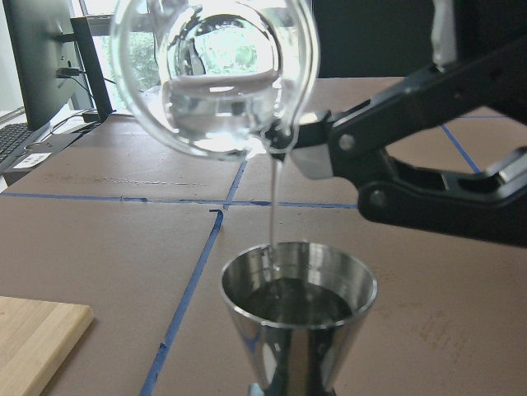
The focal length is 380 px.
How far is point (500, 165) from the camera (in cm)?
12.1
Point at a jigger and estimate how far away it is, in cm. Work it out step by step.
Position in the image: (297, 342)
Opposite edges: (232, 318), (364, 318)
Span in the image = 364 - 232 = 132 px
Actual span ≈ 5.6 cm
Depth = focal length × actual span / span in the image = 380 × 5.6 / 132 = 16.1 cm
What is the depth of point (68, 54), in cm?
103.1
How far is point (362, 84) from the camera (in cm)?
116.0
